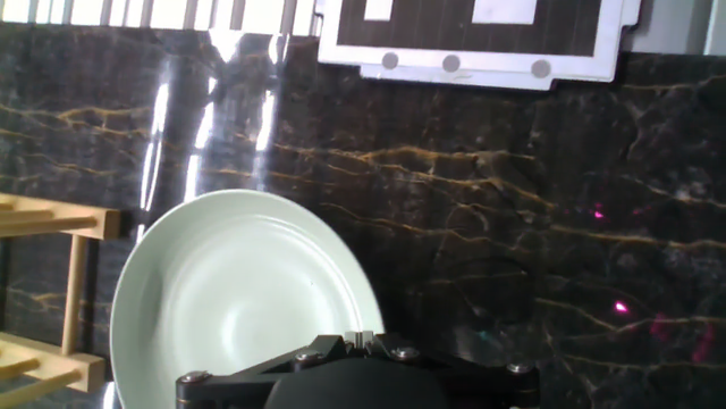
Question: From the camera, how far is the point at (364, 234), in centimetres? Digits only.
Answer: 31.9

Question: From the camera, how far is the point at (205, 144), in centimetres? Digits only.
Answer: 36.0

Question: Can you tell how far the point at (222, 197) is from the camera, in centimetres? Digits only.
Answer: 32.0

